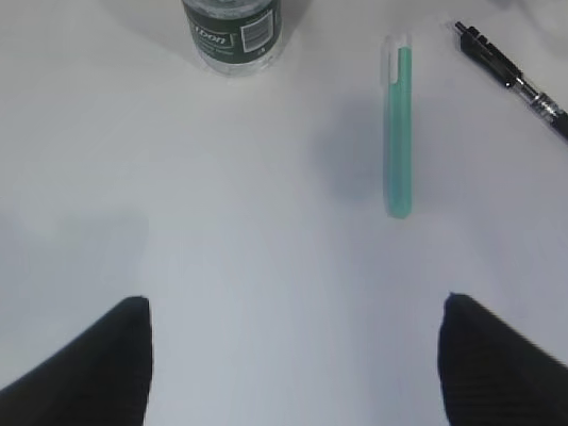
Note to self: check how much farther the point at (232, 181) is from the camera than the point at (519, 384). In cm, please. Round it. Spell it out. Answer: Twenty-seven centimetres.
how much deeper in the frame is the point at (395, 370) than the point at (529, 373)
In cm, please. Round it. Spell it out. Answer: Twenty-four centimetres.
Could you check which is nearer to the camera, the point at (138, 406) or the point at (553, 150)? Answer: The point at (138, 406).
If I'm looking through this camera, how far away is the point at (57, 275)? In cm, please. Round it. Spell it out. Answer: Thirty-four centimetres.
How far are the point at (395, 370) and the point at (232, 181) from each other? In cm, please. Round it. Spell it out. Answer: Sixteen centimetres.
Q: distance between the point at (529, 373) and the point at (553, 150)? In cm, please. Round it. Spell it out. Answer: Thirty-one centimetres.
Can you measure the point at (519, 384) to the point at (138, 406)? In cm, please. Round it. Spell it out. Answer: Seven centimetres.
